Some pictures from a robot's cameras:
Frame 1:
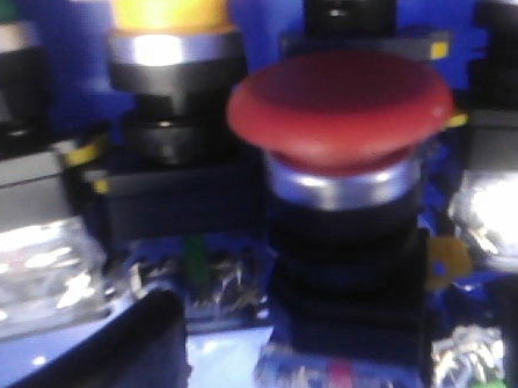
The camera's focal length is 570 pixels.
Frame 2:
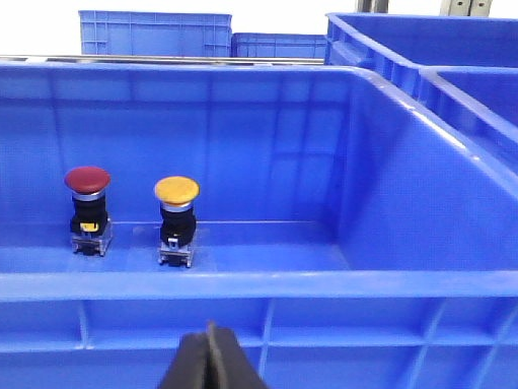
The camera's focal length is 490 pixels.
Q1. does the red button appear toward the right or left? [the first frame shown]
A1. right

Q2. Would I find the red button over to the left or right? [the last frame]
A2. left

